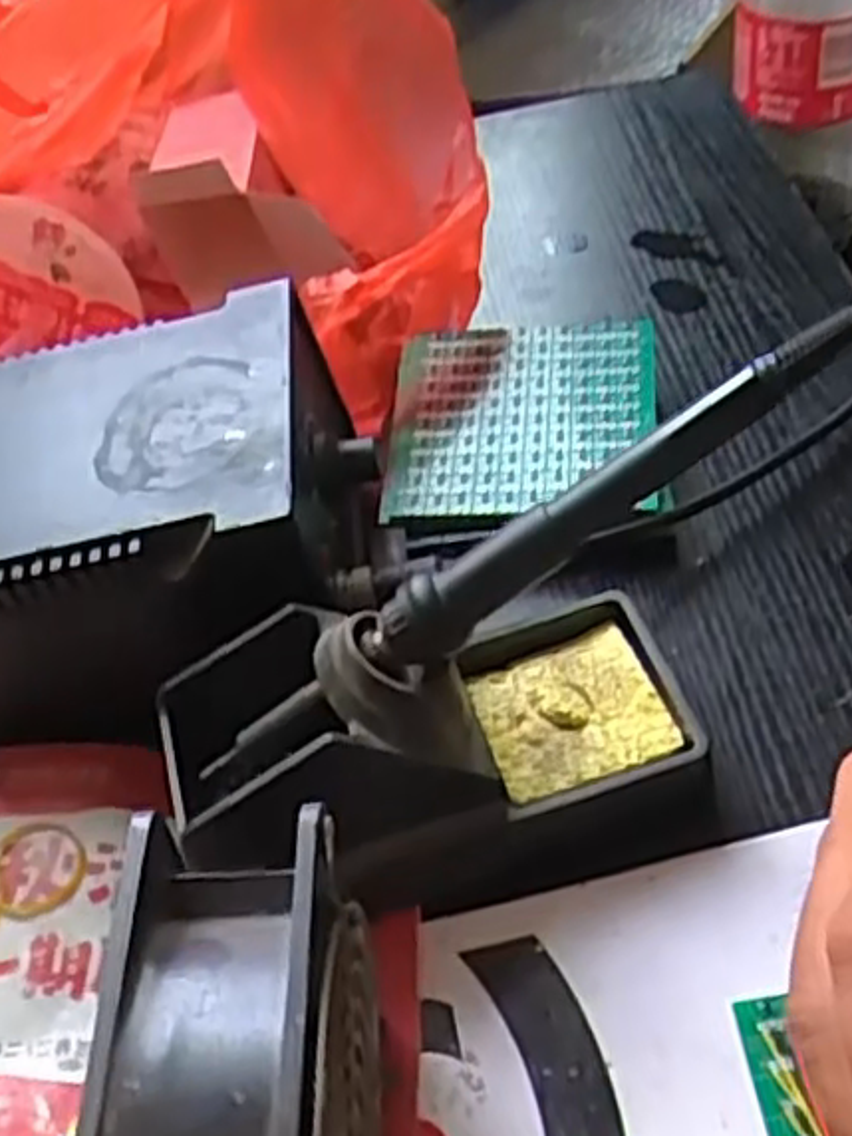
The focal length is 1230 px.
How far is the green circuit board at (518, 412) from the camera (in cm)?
47.0
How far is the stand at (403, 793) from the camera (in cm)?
35.8
